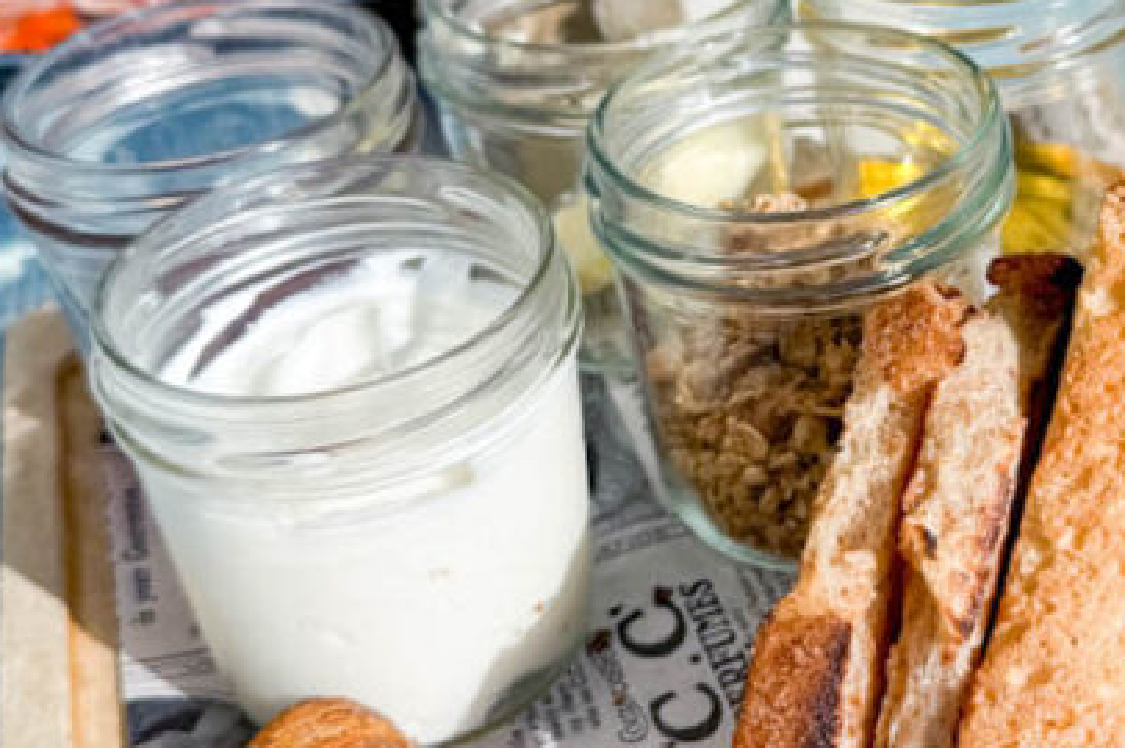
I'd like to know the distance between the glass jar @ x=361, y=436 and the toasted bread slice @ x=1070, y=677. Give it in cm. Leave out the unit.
10.7
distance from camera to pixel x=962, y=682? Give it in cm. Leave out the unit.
32.7
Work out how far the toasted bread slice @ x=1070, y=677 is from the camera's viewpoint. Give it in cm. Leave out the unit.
31.7
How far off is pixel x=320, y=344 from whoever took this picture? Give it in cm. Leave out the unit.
37.7
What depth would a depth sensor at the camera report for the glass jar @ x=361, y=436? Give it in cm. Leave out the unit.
34.5
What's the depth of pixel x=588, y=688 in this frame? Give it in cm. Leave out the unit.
37.9
